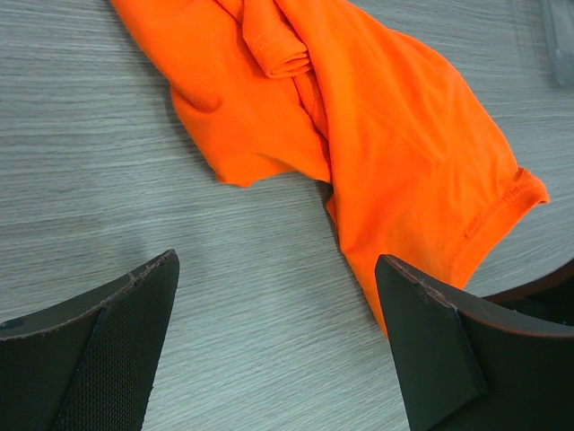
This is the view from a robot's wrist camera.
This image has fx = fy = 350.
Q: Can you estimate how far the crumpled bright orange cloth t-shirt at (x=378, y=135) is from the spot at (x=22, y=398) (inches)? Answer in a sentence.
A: The 3D distance between the spot at (x=22, y=398) and the crumpled bright orange cloth t-shirt at (x=378, y=135) comes to 9.4 inches.
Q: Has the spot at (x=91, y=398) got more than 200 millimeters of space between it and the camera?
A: Nope
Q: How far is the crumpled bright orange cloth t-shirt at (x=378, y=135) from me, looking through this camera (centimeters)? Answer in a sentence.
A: The camera is separated from the crumpled bright orange cloth t-shirt at (x=378, y=135) by 25.2 centimeters.
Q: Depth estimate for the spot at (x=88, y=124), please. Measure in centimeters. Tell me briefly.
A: The spot at (x=88, y=124) sits 19.7 centimeters from the camera.
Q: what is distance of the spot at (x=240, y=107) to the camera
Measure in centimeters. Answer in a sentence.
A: In camera coordinates, the spot at (x=240, y=107) has a depth of 20.3 centimeters.
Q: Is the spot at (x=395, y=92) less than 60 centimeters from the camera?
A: Yep
